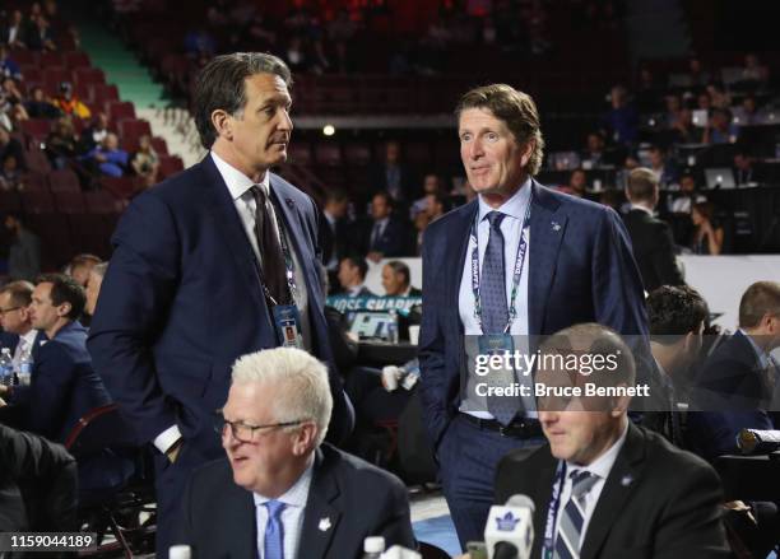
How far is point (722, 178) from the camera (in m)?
13.59
